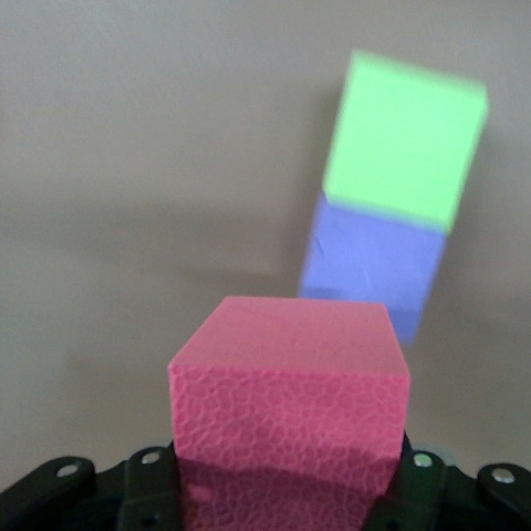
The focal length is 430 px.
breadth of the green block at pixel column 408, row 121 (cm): 6
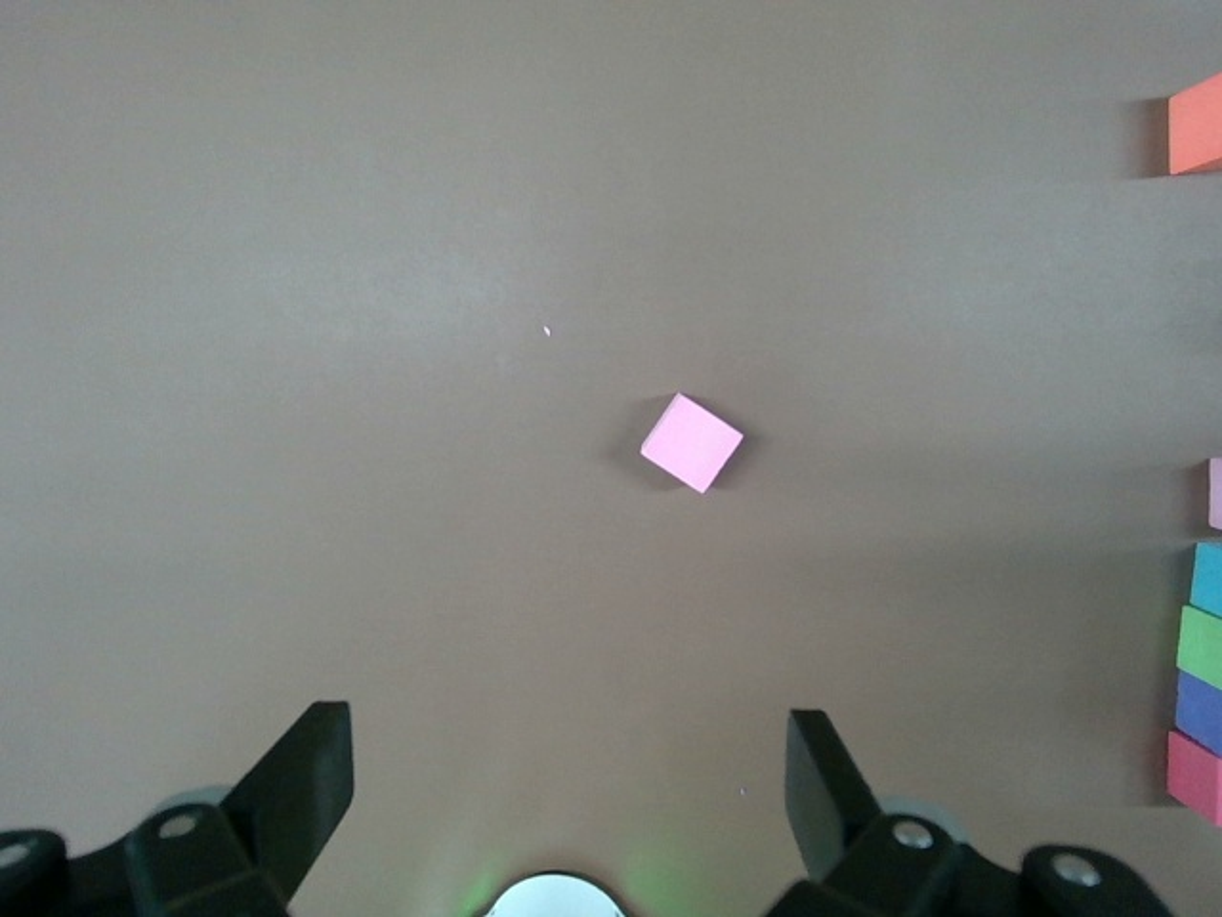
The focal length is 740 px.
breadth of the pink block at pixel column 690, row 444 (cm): 6
